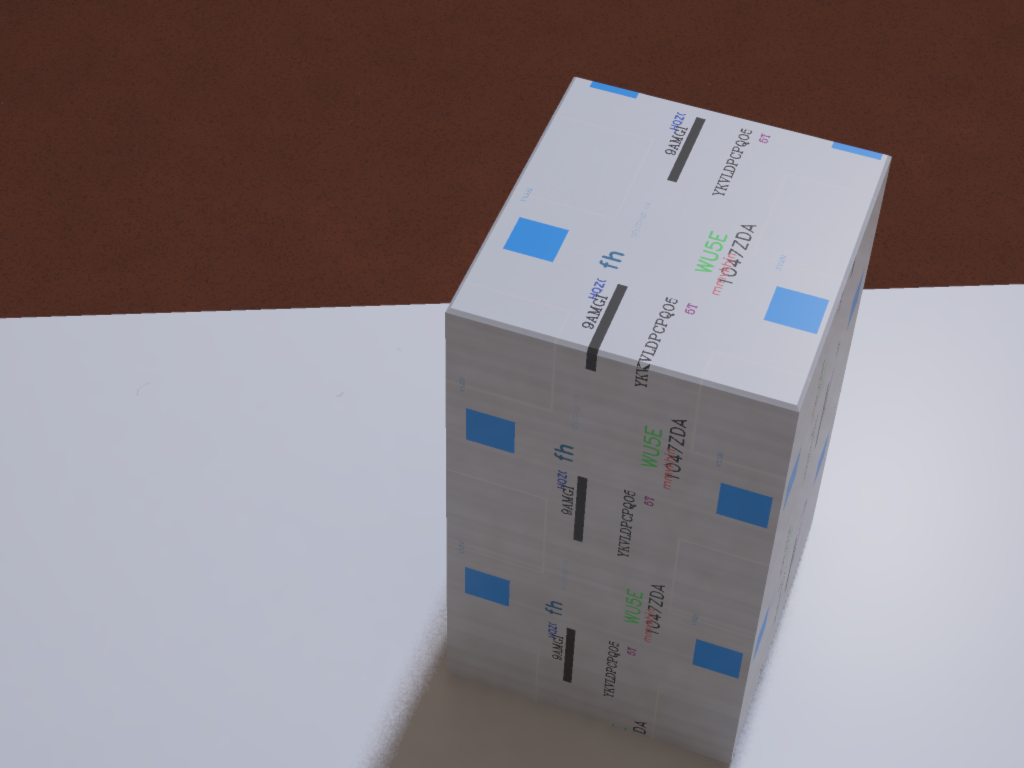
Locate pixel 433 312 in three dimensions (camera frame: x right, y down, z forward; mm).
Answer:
(-21, -19, 537)

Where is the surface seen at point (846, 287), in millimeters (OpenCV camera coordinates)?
(64, -19, 381)

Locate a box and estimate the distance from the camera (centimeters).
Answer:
(648,408), 36.8 centimeters

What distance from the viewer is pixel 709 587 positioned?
15.77 inches

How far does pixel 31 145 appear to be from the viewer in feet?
5.074

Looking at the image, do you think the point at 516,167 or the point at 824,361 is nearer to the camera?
the point at 824,361

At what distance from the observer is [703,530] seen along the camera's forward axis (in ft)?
1.274

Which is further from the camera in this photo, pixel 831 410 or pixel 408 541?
pixel 408 541

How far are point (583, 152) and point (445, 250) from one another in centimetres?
108.2

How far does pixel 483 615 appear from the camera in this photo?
1.432 feet

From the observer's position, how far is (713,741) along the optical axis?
0.440 meters

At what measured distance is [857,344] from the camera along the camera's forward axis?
20.95 inches

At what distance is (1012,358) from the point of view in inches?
20.86

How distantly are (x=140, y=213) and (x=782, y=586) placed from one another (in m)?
1.119

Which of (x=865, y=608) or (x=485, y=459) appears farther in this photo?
(x=865, y=608)

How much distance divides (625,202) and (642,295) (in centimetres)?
2.6

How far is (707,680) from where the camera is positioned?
0.424 m

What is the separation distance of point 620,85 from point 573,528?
124.0 cm
